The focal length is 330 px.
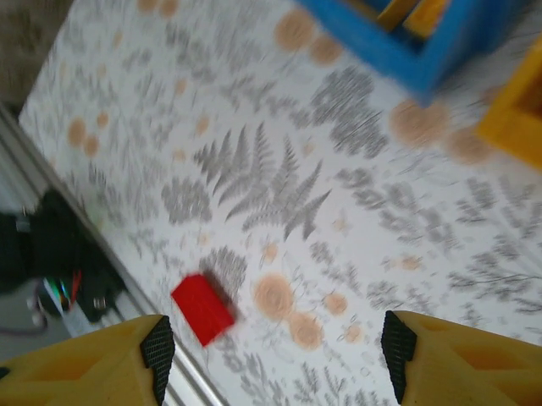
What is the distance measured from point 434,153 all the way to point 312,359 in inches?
7.74

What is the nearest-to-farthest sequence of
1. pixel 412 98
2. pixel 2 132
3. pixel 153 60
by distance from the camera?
1. pixel 412 98
2. pixel 153 60
3. pixel 2 132

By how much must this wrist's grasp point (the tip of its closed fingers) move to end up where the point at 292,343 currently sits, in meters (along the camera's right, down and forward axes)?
(0.016, 0.090, 0.200)

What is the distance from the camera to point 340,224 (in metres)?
0.280

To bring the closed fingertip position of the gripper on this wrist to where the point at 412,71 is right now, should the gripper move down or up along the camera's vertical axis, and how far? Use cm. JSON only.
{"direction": "up", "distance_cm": 11.8}

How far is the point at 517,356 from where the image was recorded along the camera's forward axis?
0.064 metres

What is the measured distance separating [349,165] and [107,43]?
373mm

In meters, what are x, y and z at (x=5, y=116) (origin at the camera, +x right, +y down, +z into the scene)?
(-0.444, -0.143, 0.541)

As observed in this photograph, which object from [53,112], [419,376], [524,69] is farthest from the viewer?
[53,112]

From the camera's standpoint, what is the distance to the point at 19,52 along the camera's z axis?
1.725ft

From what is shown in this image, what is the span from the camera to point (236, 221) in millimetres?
327

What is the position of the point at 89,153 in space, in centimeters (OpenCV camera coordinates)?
(-24.5, -6.6, 43.7)

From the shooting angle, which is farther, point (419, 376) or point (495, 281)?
point (495, 281)

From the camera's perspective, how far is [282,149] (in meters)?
0.309

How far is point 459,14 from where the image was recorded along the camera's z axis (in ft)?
0.535

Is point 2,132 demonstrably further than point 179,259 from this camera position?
Yes

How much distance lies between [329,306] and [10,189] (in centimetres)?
53.4

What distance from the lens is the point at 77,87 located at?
1.506 feet

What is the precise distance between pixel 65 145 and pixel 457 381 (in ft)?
1.747

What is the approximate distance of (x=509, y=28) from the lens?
234 mm

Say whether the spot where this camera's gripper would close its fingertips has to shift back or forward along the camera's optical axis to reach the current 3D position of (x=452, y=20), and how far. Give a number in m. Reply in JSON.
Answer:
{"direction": "forward", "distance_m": 0.074}

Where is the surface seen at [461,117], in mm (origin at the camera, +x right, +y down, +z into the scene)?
(140, -63, 244)

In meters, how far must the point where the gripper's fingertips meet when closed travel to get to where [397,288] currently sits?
0.192

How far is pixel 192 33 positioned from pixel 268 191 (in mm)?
207

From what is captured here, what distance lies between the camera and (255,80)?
328mm

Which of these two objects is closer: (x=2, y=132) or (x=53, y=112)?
(x=53, y=112)

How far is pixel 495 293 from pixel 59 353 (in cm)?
25.8
